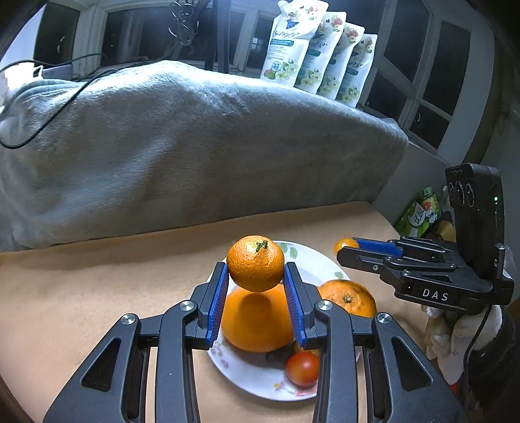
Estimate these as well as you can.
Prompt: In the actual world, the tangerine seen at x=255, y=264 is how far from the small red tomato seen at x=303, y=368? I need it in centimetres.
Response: I get 10.7 centimetres.

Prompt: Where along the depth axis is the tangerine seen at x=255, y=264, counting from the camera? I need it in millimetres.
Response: Close to 109 millimetres.

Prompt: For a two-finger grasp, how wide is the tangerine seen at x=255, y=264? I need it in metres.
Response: 0.033 metres wide.

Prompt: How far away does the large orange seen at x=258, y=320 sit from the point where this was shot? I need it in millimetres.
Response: 135 millimetres or so.

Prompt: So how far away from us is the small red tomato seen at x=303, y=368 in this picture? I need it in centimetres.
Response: 12.6 centimetres from the camera.

